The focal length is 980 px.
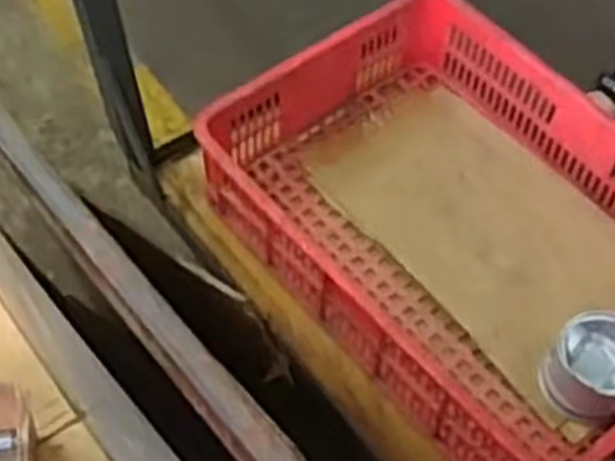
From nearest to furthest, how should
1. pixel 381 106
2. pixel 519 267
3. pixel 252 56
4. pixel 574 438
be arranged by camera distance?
pixel 574 438, pixel 519 267, pixel 381 106, pixel 252 56

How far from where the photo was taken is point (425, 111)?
1.409 metres

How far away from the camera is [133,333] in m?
0.602

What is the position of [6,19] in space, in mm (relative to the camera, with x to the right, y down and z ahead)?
(-528, -371, 1733)

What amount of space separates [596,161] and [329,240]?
36.9 cm

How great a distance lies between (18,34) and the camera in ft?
5.668

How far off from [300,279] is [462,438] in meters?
0.273

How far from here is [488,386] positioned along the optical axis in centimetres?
115.9

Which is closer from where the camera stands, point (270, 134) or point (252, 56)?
point (270, 134)

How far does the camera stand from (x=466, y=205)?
1.288 meters

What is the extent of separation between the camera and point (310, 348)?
1195 mm

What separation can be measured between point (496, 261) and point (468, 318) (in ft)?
0.323

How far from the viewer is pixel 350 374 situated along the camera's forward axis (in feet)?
3.845

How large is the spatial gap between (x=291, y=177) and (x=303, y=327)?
0.763 ft

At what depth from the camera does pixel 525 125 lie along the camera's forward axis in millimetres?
1349

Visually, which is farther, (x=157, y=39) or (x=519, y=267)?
(x=157, y=39)

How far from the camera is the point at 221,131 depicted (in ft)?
4.023

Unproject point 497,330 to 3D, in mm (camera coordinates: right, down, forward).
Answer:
(234, 123, 1191)

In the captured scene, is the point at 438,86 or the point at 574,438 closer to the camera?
the point at 574,438

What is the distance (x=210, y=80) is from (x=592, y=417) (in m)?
0.885

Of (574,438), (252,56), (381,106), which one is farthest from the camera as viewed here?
(252,56)

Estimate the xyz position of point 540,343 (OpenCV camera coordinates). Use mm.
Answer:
(285, 139, 1186)

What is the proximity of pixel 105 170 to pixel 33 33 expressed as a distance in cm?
35.2
